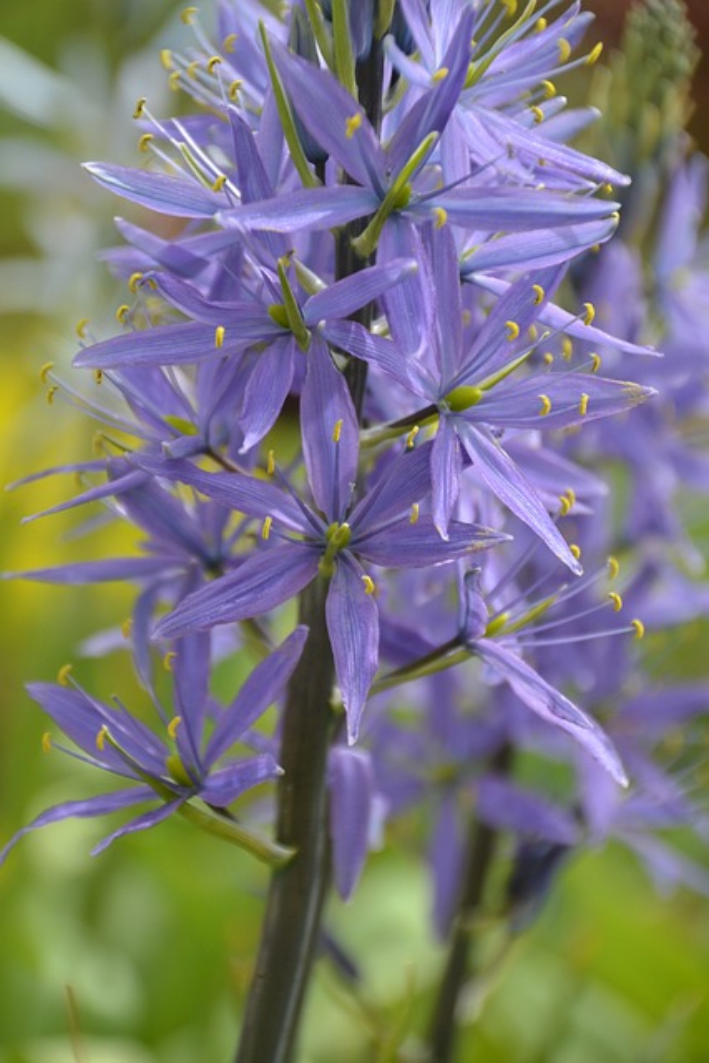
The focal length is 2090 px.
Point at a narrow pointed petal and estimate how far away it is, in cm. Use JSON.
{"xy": [327, 432], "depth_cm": 34.5}
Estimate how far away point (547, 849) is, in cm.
47.1
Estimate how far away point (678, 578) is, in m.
0.499
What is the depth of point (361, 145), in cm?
34.0
